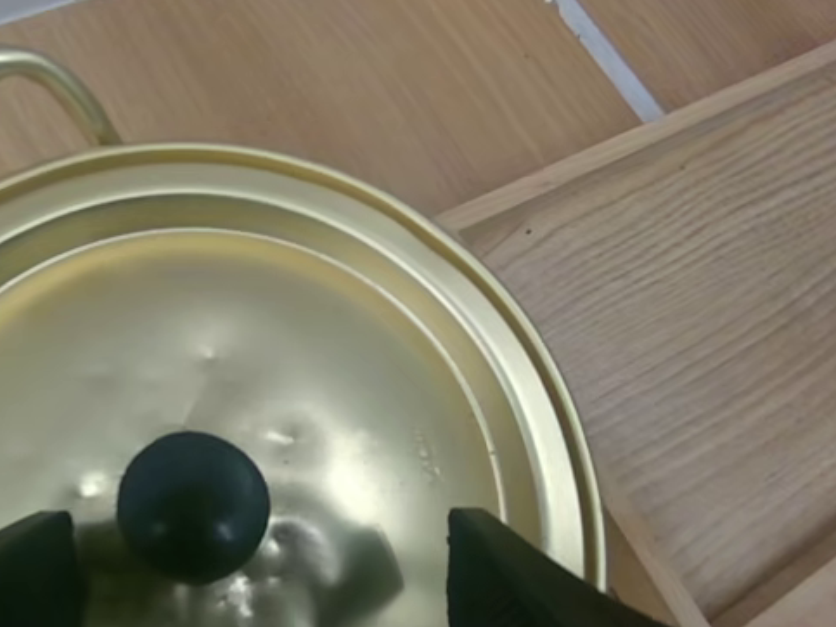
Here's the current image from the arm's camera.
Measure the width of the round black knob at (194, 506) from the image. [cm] 2.5 cm
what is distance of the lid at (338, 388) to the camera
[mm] 147 mm
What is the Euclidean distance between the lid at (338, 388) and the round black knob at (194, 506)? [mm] 49 mm
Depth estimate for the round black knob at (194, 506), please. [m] 0.107 m
